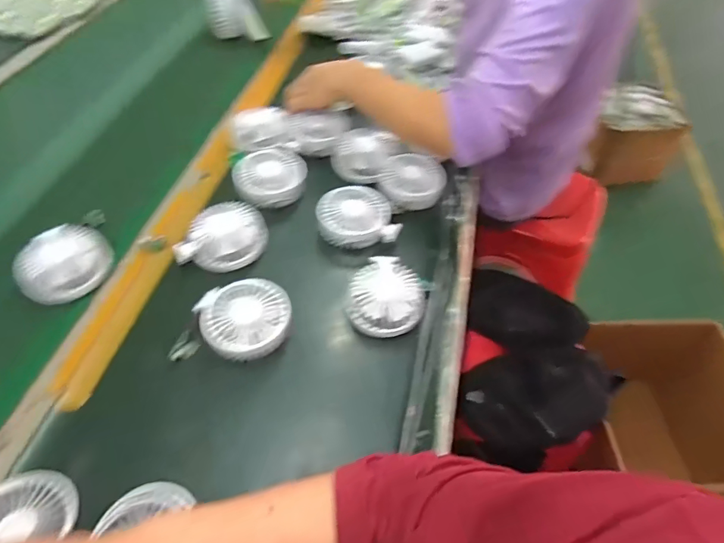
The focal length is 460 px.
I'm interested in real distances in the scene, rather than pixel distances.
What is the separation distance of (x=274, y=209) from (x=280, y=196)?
26 millimetres

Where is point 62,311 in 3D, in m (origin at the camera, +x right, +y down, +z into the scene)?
(-0.381, 0.051, 0.604)

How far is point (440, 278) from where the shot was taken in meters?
0.619

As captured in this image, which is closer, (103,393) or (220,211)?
(103,393)

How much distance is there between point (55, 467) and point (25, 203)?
41.3 cm

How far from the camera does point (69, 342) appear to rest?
51.2 centimetres

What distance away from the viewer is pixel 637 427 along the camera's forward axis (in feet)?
4.066

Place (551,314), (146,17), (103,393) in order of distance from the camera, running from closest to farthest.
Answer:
1. (103,393)
2. (551,314)
3. (146,17)

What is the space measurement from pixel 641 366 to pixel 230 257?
1115mm

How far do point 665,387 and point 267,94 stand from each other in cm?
116.2

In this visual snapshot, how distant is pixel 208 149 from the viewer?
2.351 ft

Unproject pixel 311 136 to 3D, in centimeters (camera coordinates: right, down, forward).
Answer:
(-7.9, -21.2, 72.1)

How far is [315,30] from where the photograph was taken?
0.924 metres

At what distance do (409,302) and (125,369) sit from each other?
31.8 cm

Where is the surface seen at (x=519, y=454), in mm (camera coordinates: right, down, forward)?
(239, 276, 702)

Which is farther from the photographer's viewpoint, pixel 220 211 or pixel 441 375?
pixel 220 211

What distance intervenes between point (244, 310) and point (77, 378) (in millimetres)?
177

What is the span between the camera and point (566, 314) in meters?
0.805

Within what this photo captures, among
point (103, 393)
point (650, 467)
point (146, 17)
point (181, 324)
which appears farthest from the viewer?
point (650, 467)

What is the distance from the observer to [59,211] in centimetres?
69.8

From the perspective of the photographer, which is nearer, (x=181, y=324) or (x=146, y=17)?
(x=181, y=324)

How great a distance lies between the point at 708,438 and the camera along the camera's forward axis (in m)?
1.078

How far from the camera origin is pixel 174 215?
655 millimetres
